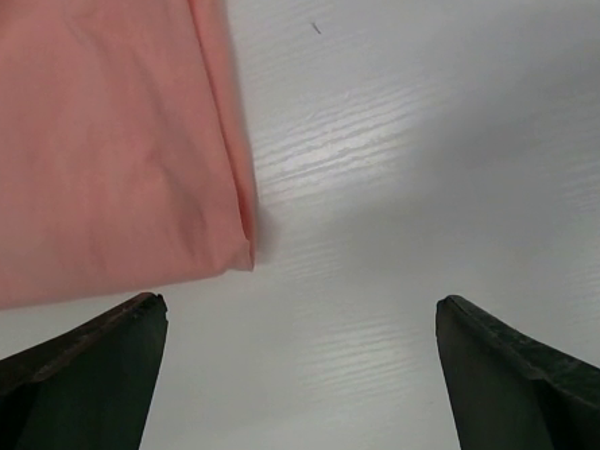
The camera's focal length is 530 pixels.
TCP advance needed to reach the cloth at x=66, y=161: 109mm
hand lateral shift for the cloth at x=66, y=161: 115mm to the left
